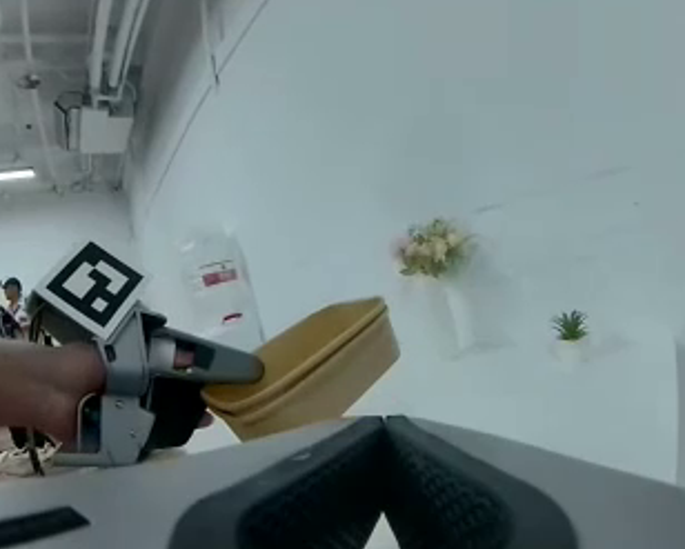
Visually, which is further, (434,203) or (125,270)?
(434,203)

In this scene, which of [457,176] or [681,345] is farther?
[457,176]

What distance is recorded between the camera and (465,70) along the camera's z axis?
627 mm

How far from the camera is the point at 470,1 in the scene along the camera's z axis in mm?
572

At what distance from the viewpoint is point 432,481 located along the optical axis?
8.3cm

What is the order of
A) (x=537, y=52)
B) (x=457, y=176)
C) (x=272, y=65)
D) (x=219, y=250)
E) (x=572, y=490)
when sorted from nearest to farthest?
(x=572, y=490) → (x=537, y=52) → (x=457, y=176) → (x=272, y=65) → (x=219, y=250)

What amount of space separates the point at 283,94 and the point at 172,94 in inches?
68.89

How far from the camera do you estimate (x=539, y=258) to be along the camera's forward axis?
0.601 meters

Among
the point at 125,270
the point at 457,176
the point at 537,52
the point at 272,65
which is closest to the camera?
the point at 125,270

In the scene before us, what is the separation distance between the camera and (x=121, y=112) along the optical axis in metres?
2.830

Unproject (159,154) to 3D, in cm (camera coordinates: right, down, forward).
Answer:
(-172.0, -107.6, 282.8)

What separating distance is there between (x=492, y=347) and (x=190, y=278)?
145.3 centimetres

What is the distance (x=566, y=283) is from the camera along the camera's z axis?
56.7cm

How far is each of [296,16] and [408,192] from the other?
2.803ft

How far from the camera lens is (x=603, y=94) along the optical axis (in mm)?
433

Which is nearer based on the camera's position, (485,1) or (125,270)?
(125,270)

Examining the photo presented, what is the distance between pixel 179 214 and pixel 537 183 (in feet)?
8.535

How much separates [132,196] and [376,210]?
4714mm

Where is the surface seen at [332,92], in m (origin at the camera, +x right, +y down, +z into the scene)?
(-0.043, -0.577, 0.974)

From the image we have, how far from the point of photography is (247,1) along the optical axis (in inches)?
51.31

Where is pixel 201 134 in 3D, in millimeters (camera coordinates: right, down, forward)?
(-896, -853, 1925)

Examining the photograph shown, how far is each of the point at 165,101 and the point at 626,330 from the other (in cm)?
325.2

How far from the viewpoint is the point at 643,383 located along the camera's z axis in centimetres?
36.2
